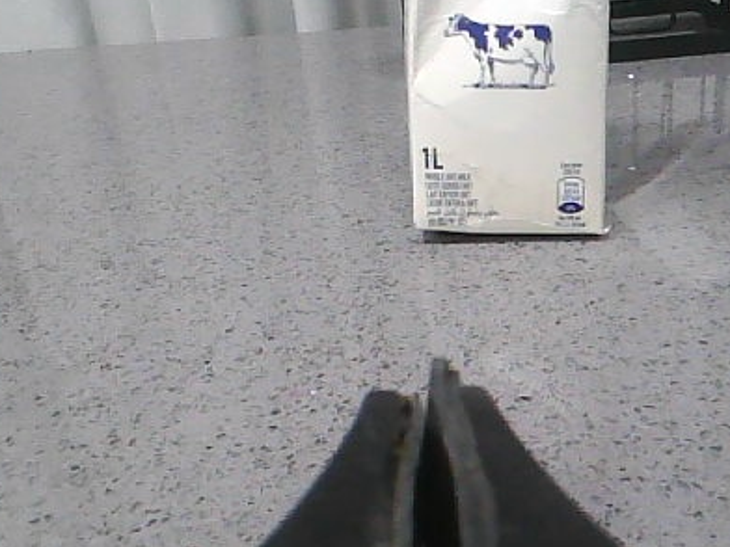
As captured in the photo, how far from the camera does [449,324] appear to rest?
12.02 inches

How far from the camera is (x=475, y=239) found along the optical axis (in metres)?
0.363

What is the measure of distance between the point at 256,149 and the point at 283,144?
0.052 feet

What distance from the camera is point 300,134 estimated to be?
1.671 feet

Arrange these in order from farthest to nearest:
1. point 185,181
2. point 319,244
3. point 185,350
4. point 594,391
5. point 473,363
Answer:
point 185,181 → point 319,244 → point 185,350 → point 473,363 → point 594,391

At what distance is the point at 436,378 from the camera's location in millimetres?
264

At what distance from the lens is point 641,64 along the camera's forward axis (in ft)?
1.866

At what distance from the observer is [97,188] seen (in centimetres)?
46.2

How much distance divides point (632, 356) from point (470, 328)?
5.4 cm

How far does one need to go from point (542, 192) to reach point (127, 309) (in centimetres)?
16.0

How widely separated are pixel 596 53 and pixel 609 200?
0.085 metres

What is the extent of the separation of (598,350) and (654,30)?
421 mm

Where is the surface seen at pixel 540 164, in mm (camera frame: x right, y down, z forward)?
(66, -41, 337)

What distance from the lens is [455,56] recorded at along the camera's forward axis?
1.066 feet

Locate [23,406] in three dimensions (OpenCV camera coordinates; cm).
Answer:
(-10.5, 4.1, 29.1)

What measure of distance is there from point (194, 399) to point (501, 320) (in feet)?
0.334

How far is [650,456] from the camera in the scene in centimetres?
23.4

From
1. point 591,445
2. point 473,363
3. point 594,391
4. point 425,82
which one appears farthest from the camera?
point 425,82

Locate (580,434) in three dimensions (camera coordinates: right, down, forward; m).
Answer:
(0.058, 0.043, 0.245)

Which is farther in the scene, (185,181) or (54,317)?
(185,181)

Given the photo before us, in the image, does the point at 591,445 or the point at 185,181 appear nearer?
the point at 591,445

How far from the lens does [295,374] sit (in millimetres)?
289
